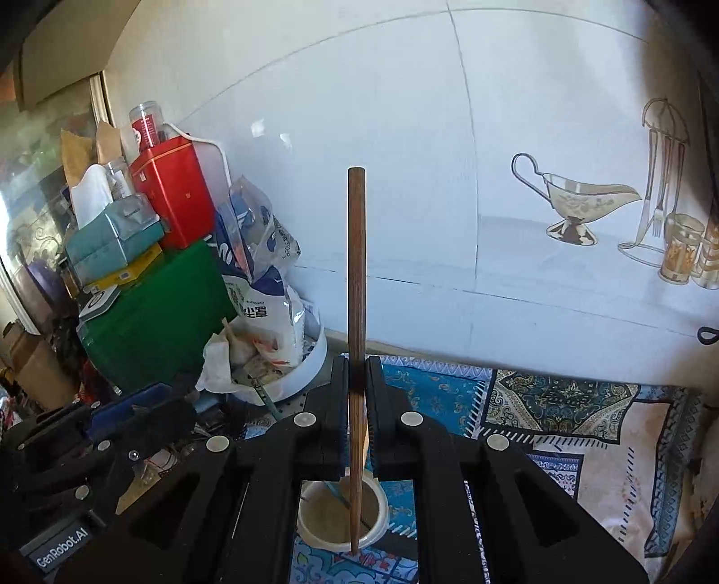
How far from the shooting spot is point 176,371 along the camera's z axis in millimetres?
400

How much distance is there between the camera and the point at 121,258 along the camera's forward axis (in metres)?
0.318

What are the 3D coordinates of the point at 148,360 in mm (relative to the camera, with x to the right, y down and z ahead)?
(-331, 104, 354)

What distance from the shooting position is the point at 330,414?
0.266ft

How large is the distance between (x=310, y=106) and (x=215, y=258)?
1.054 ft

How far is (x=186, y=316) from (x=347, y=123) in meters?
0.385

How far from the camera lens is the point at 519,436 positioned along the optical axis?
0.969ft

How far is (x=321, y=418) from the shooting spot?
3.14 inches

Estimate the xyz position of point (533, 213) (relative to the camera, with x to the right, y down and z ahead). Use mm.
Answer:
(167, -77, 208)

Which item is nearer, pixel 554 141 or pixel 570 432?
pixel 554 141

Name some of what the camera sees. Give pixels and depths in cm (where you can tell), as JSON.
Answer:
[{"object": "dark brown wooden chopstick", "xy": [356, 270]}, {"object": "white cup", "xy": [382, 503], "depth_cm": 20.7}]

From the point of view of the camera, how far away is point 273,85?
24.3cm

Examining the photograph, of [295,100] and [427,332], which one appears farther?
[427,332]

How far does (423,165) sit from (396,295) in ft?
0.575

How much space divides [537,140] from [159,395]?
32.1cm

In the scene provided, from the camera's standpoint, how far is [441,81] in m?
0.175

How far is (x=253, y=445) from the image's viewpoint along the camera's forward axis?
6.9cm

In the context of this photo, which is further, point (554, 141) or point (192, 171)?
point (192, 171)
